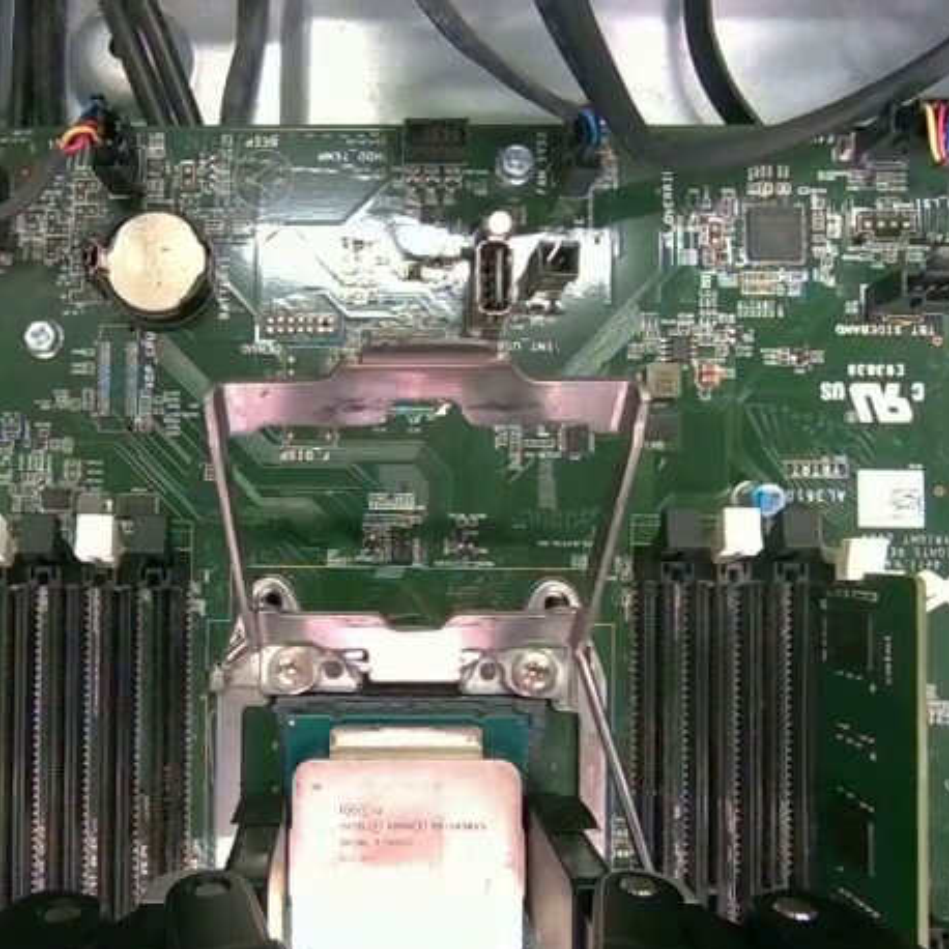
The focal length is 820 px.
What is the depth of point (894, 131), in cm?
15.4
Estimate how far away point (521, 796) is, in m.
0.151
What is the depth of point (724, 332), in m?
0.163
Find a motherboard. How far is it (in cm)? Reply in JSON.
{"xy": [807, 610], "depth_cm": 15.6}
